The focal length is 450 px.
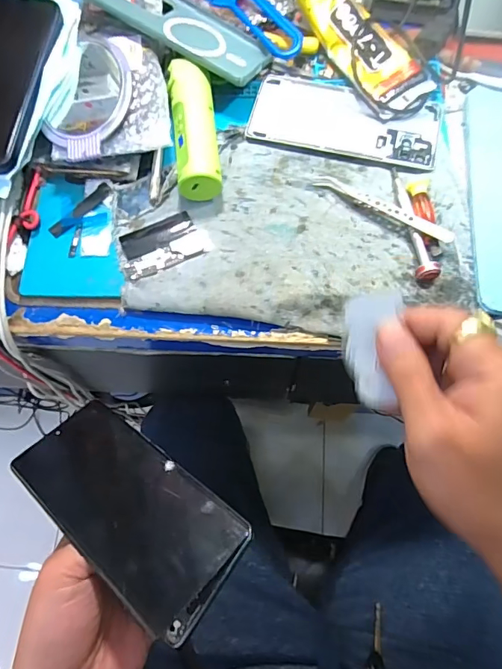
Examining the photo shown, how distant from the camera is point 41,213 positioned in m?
0.37

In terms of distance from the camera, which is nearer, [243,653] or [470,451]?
[470,451]

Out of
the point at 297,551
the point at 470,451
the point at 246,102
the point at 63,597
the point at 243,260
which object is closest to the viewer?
the point at 470,451

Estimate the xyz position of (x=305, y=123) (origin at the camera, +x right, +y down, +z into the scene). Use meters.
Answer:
(0.048, -0.184, 0.390)

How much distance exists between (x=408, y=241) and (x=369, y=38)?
0.609 ft

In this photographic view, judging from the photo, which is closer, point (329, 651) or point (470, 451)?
point (470, 451)

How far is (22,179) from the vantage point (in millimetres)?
382

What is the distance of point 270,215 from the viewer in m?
0.37

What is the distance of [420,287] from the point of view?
339 millimetres

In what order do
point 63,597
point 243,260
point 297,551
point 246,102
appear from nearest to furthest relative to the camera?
point 63,597
point 243,260
point 246,102
point 297,551

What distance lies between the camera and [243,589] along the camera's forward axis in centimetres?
45.7

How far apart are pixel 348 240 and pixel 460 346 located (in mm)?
159

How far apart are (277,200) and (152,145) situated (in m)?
0.11

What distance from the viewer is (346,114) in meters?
0.39

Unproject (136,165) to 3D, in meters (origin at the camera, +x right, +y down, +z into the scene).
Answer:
(-0.096, -0.142, 0.375)

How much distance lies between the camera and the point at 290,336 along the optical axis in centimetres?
34.2

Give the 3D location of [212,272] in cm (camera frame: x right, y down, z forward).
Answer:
(-3.0, -4.9, 34.7)

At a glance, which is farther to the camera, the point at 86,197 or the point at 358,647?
the point at 358,647

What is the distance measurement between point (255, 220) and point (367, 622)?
1.344 feet

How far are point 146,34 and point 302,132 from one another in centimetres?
15.6

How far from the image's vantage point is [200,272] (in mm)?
347

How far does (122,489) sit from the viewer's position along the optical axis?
0.917 ft

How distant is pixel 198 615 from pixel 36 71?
40.3cm
